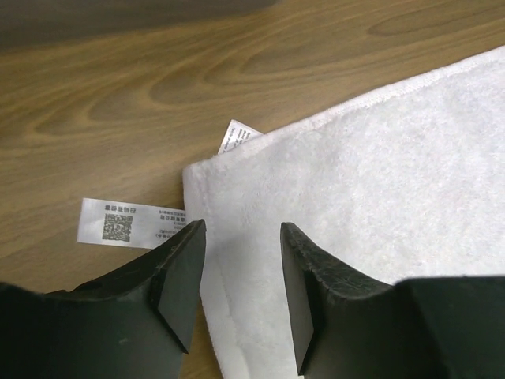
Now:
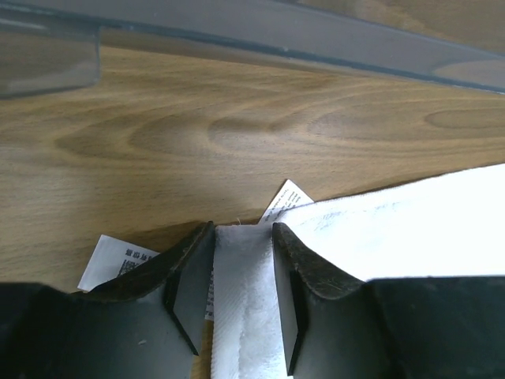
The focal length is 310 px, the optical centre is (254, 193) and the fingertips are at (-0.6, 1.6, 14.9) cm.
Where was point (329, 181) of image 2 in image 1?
[275, 112]
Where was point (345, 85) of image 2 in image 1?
[269, 24]
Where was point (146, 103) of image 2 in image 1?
[94, 84]
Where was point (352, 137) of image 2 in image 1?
[290, 68]
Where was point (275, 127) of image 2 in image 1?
[209, 77]
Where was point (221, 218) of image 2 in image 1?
[180, 163]
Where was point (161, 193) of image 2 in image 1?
[124, 152]
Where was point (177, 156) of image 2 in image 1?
[130, 120]
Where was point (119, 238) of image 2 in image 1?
[99, 198]
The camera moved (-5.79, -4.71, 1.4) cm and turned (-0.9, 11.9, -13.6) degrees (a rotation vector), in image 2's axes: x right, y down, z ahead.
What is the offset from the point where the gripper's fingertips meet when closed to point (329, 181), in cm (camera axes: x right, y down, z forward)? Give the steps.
In image 1: (275, 112)
Lens distortion: small
Without the rotation = (275, 112) rotated by (0.9, -11.9, 13.6) degrees = (230, 106)
Shift in x = 230 - 329 = -99 px
Pixels from centre = 230 - 254 = -24 px
Depth = (focal length × move right - pixels from centre × move ahead) / shift = (310 × (-5.79) - (-24) × 1.4) / (-99) = (-1794.9 - (-33.6)) / (-99) = -1761.3 / (-99) = 17.8 cm
Right of the camera = (x - centre x) × depth / focal length = (329 - 254) × 17.8 / 310 = 4.3 cm
Down from the camera = (y - centre y) × depth / focal length = (181 - 193) × 17.8 / 310 = -0.7 cm
Offset = (right, down, depth) - fingertips = (4.3, -0.7, 17.8) - (-0.6, 1.6, 14.9) = (4.9, -2.3, 2.9) cm
Between the fingers? no
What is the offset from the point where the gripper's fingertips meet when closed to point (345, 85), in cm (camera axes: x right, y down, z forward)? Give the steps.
In image 1: (269, 24)
Lens distortion: small
Without the rotation = (269, 24) rotated by (0.9, -11.9, 13.6) degrees = (245, 19)
Shift in x = 245 - 345 = -100 px
Pixels from centre = 245 - 254 = -9 px
Depth = (focal length × move right - pixels from centre × move ahead) / shift = (310 × (-5.79) - (-9) × 1.4) / (-100) = (-1794.9 - (-12.6)) / (-100) = -1782.3 / (-100) = 17.8 cm
Right of the camera = (x - centre x) × depth / focal length = (345 - 254) × 17.8 / 310 = 5.2 cm
Down from the camera = (y - centre y) × depth / focal length = (85 - 193) × 17.8 / 310 = -6.2 cm
Offset = (right, down, depth) - fingertips = (5.2, -6.2, 17.8) - (-0.6, 1.6, 14.9) = (5.8, -7.8, 2.9) cm
Between the fingers? no
